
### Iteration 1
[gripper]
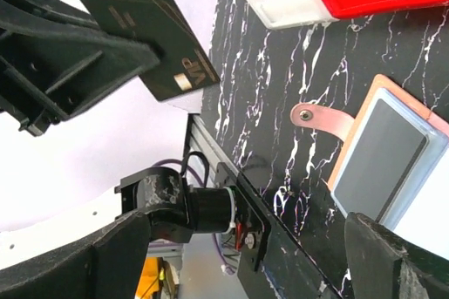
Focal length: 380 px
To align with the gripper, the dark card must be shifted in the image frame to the right.

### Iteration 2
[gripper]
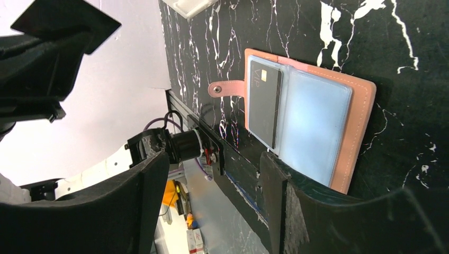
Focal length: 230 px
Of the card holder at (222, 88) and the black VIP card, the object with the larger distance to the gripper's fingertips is the card holder.
